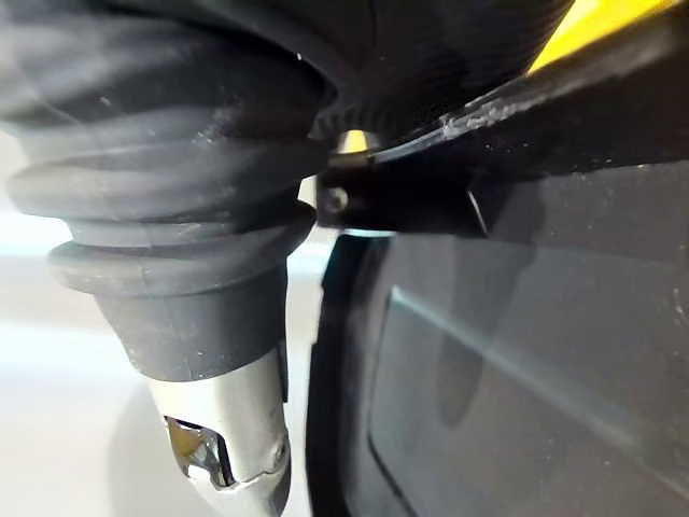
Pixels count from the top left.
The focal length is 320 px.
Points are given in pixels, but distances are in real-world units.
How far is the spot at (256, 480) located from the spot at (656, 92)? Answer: 4.9 in.
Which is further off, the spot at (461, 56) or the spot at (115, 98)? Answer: The spot at (461, 56).
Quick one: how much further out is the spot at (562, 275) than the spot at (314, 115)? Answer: 2.1 in.
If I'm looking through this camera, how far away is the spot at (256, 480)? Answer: 3.7 in.
